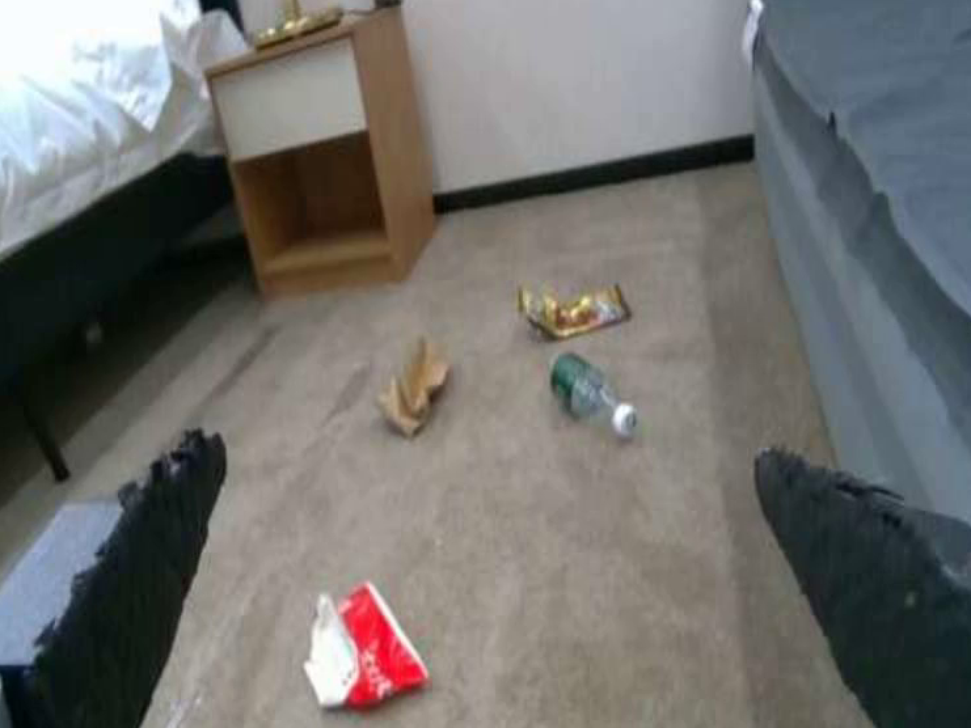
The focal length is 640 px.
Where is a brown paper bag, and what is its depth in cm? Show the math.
Pixel: (414, 384)
Endpoints: (390, 427), (440, 355)
Size in the image = √((440 − 390)² + (427 − 355)²) = 88 px
True size ≈ 15.2 cm
Distance = focal length × true size ÷ size in the image = 640 × 15.2 ÷ 88 = 110.5 cm
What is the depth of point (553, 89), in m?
1.64
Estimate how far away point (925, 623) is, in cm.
8.1
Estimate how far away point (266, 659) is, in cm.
76.0
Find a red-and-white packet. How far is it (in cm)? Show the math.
Pixel: (364, 650)
Endpoints: (304, 668), (403, 629)
Size in the image = √((403 − 304)² + (668 − 629)²) = 106 px
True size ≈ 11.9 cm
Distance = focal length × true size ÷ size in the image = 640 × 11.9 ÷ 106 = 71.8 cm
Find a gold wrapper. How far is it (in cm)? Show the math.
Pixel: (573, 308)
Endpoints: (522, 314), (629, 311)
Size in the image = √((629 − 522)² + (314 − 311)²) = 107 px
True size ≈ 19.7 cm
Distance = focal length × true size ÷ size in the image = 640 × 19.7 ÷ 107 = 117.8 cm
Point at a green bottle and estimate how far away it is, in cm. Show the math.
Pixel: (589, 388)
Endpoints: (555, 360), (626, 439)
Size in the image = √((626 − 555)² + (439 − 360)²) = 106 px
True size ≈ 14.8 cm
Distance = focal length × true size ÷ size in the image = 640 × 14.8 ÷ 106 = 89.4 cm
